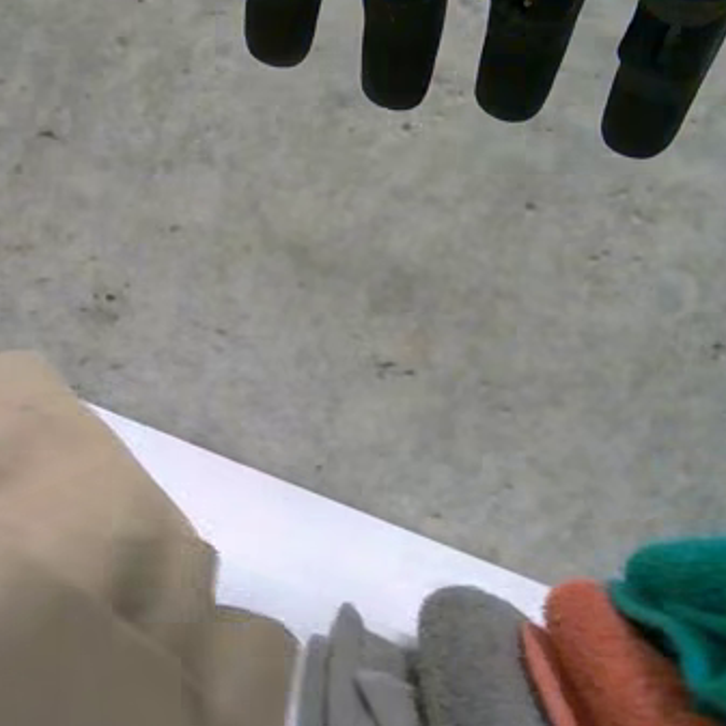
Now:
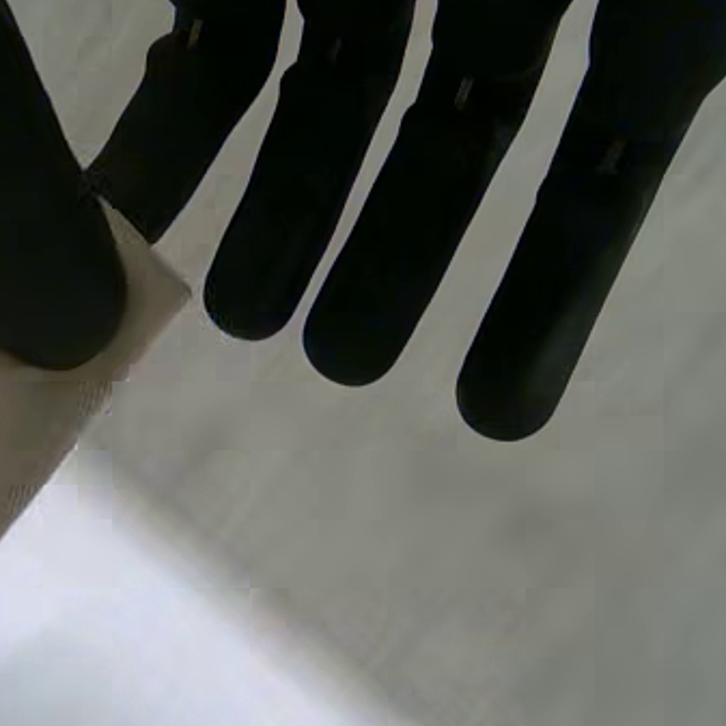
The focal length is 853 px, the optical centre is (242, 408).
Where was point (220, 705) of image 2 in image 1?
[186, 513]
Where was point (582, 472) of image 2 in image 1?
[421, 241]
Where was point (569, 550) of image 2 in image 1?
[428, 310]
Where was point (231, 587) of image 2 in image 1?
[159, 434]
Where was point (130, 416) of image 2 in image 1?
[21, 314]
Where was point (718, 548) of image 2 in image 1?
[541, 270]
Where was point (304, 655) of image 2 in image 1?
[239, 470]
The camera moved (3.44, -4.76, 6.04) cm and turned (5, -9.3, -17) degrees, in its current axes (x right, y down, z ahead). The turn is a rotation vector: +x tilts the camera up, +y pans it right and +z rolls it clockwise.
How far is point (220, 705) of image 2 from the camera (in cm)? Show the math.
Match in image 1: (186, 513)
Lens distortion: small
Corrected for the turn = (186, 513) rotated by (-5, 9.3, 17) degrees = (283, 588)
Parallax in y = 588 − 705 = -117 px
Pixels from centre = 588 − 408 = 180 px
Depth = (focal length × move down − pixels from centre × move ahead) / parallax = (853 × (-4.76) − 180 × 6.04) / (-117) = (-4060.28 − 1087.2) / (-117) = -5147.48 / (-117) = 44.0 cm
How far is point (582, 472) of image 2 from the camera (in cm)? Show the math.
Match in image 1: (421, 241)
Lens distortion: small
Corrected for the turn = (421, 241) rotated by (-5, 9.3, 17) degrees = (600, 392)
Parallax in y = 392 − 472 = -80 px
Pixels from centre = 392 − 408 = -16 px
Depth = (focal length × move down − pixels from centre × move ahead) / parallax = (853 × (-4.76) − (-16) × 6.04) / (-80) = (-4060.28 − (-96.64)) / (-80) = -3963.64 / (-80) = 49.5 cm
